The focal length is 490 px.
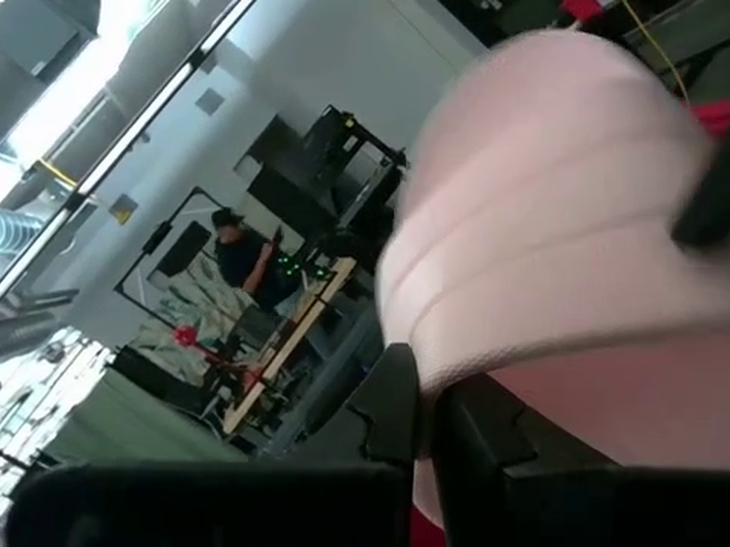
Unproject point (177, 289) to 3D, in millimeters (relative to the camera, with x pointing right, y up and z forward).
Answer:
(-1372, -118, 3614)

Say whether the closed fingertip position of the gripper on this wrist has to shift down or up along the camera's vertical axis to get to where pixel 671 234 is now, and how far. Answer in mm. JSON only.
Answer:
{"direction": "up", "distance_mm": 28}

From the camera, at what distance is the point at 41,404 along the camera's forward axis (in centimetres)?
358.1

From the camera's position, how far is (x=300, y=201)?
357.8 cm

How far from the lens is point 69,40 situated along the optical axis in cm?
260.3

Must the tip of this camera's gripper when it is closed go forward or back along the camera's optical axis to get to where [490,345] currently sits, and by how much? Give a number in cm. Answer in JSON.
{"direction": "back", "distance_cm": 1.9}

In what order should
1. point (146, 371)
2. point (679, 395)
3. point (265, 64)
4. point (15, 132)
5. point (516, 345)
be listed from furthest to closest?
point (265, 64)
point (146, 371)
point (15, 132)
point (679, 395)
point (516, 345)

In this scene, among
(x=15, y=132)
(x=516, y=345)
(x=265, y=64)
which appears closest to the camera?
(x=516, y=345)

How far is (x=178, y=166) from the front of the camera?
390.2 centimetres

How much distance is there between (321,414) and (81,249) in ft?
7.44

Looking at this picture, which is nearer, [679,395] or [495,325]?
[495,325]

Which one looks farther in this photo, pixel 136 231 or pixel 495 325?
pixel 136 231

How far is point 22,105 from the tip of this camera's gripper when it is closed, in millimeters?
3276

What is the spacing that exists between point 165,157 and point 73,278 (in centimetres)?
114.9

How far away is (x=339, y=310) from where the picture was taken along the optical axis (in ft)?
10.47

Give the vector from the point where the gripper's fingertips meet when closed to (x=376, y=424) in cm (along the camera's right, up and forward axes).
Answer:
(-1.1, 0.0, -4.3)

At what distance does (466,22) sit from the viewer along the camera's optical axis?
462.1 centimetres

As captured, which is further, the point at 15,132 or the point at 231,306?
the point at 231,306

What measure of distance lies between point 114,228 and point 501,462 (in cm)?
421.4

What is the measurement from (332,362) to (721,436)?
3008mm

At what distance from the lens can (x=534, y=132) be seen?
0.12 m

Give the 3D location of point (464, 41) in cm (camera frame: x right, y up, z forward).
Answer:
(93.2, 216.4, 457.3)

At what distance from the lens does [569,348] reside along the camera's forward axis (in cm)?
8.8

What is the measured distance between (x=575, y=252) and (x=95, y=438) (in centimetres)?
418.2

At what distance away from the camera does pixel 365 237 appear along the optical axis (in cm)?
333.5

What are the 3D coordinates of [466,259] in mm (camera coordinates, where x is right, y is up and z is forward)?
(22, 3, 108)

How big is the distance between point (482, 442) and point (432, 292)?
0.05 metres
